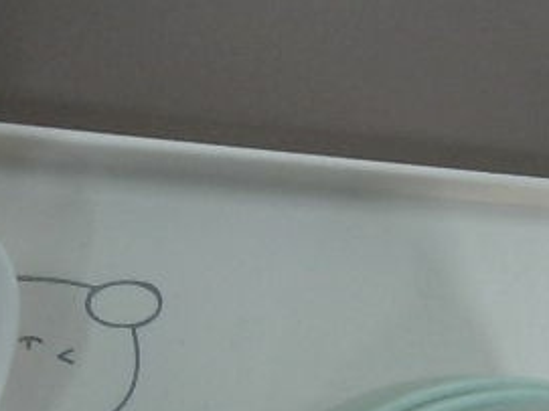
[request] What's the as-the-crow-flies distance from the spot at (446, 308) to the spot at (493, 217), in millimeters? Just the number.
[reply] 29
[request] The spot at (100, 177) — depth, in millimeters? Just the number.
[reply] 232
[request] What depth would a depth sensor at the camera report for the spot at (161, 132), in millimeters? Just the number.
[reply] 239
[request] What's the camera's distance to the spot at (191, 262), in millimeters? Just the number.
[reply] 242
[request] How far is the spot at (493, 217) from me, looking through this camera, in millimeters? Just the number.
[reply] 270
